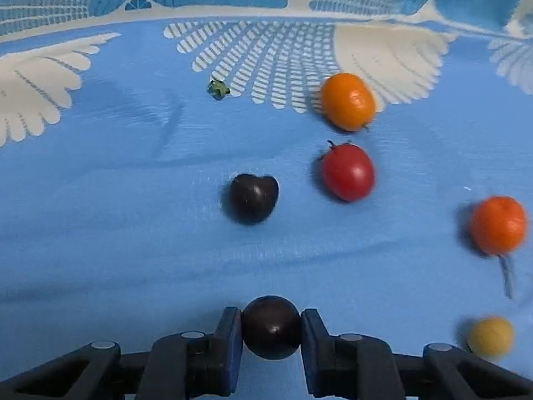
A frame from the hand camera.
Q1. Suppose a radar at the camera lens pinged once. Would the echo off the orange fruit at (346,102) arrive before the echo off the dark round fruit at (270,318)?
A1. no

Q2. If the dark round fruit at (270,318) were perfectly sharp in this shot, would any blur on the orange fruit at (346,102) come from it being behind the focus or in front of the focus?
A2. behind the focus

